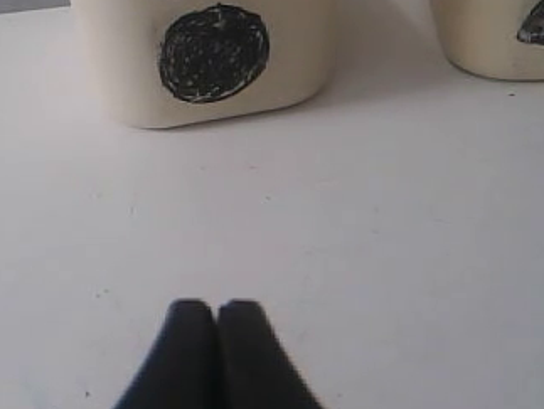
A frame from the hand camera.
Tell me how far into the scene the spot at pixel x=103, y=26 sits, measured from the camera.
(a) 248 millimetres
(b) 467 millimetres
Answer: b
Tell me how far into the scene the spot at pixel x=453, y=17 sits, measured from the camera.
(a) 2195 millimetres
(b) 1085 millimetres
(c) 536 millimetres
Answer: c
Tell me how far into the scene the spot at pixel x=90, y=5 sits, measured from the camera.
(a) 228 millimetres
(b) 462 millimetres
Answer: b
Tell me how far into the scene the spot at pixel x=310, y=303 sits, measured from the camera.
(a) 119 millimetres
(b) 66 millimetres
(c) 215 millimetres
(d) 388 millimetres
Answer: d
Tell me how far into the scene the spot at pixel x=12, y=357 sits, measured from the camera.
(a) 367 millimetres
(b) 1675 millimetres
(c) 784 millimetres
(d) 172 millimetres
Answer: a
Tell me how far into the scene the spot at pixel x=101, y=300 sits, measured from the camera.
(a) 1286 millimetres
(b) 712 millimetres
(c) 219 millimetres
(d) 395 millimetres
Answer: d
What's the 3D distance the spot at pixel x=90, y=5 to the spot at pixel x=12, y=357?
(a) 421 millimetres
(b) 205 millimetres
Answer: b
Range to the spot at pixel x=349, y=280?
(a) 102 millimetres
(b) 202 millimetres
(c) 51 millimetres
(d) 401 millimetres
Answer: d
